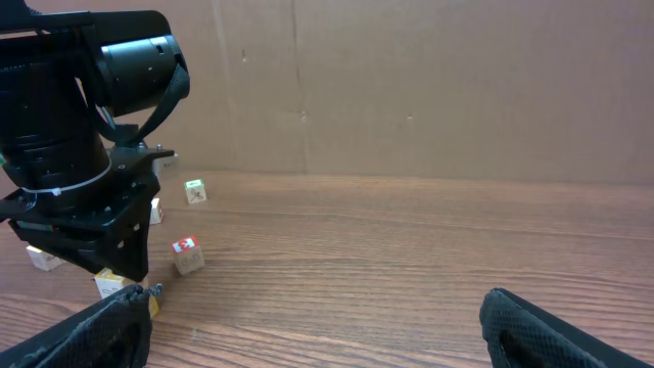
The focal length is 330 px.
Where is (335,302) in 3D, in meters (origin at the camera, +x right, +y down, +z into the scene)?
(0.012, 0.125, 0.346)

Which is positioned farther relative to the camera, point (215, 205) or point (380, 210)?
point (215, 205)

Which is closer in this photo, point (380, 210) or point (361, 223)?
point (361, 223)

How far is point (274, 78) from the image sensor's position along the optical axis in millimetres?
593

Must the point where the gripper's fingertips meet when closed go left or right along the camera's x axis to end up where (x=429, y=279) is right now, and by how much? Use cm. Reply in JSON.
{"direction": "right", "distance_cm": 11.8}

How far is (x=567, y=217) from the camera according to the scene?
466mm

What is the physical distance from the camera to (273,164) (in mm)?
668

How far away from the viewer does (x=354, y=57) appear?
55.0cm

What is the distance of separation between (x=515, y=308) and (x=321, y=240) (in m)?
0.374

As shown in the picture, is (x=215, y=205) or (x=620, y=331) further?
(x=215, y=205)

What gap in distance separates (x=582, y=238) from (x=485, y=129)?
21.6cm

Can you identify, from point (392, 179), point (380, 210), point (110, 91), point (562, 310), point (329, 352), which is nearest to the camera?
point (110, 91)

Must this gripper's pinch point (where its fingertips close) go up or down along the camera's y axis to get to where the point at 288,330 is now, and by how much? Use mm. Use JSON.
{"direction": "down", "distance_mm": 106}

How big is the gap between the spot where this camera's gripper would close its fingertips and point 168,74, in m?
0.218

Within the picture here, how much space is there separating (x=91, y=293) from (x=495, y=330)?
1.419 ft

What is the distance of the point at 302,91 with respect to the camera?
59.3 centimetres

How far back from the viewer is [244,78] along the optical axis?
60.5cm

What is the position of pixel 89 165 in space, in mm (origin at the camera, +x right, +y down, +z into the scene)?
(-169, -13, 237)

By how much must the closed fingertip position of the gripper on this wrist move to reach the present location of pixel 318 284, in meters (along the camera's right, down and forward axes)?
(-0.006, 0.079, 0.277)

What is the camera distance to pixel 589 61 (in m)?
0.478

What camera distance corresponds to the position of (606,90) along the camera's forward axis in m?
0.489

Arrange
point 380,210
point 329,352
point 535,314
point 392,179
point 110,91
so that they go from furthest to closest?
point 392,179 → point 380,210 → point 329,352 → point 110,91 → point 535,314

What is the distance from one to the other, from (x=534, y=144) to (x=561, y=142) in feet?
0.126

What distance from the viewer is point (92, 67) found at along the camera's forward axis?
8.53 inches

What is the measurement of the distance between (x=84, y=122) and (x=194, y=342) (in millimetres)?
213

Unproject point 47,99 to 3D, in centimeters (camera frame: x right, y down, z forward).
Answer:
(-17.3, -5.2, 20.5)

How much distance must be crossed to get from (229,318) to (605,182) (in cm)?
61.7
